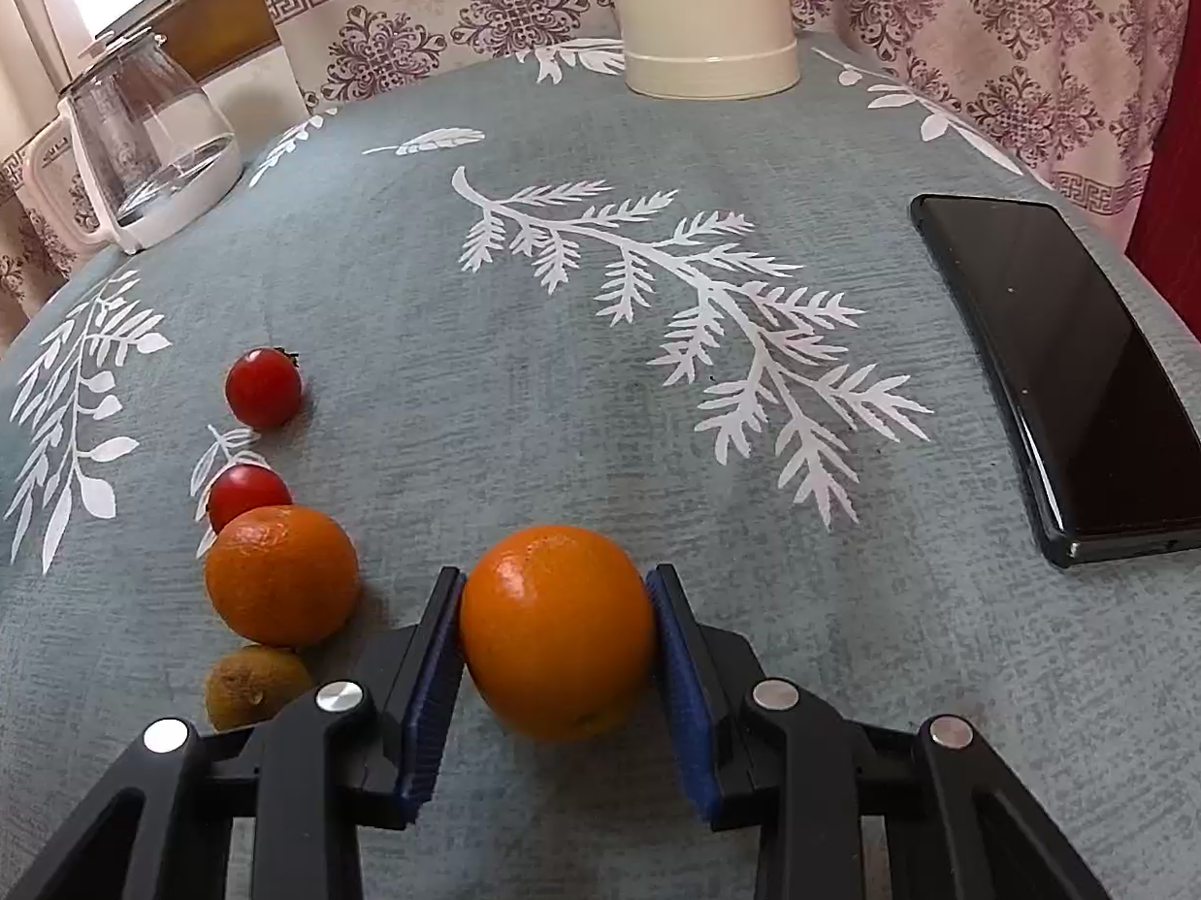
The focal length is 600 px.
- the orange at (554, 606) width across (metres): 0.033
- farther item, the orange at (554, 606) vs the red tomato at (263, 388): red tomato
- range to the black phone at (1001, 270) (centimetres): 16.3
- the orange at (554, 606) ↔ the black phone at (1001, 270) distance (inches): 7.5
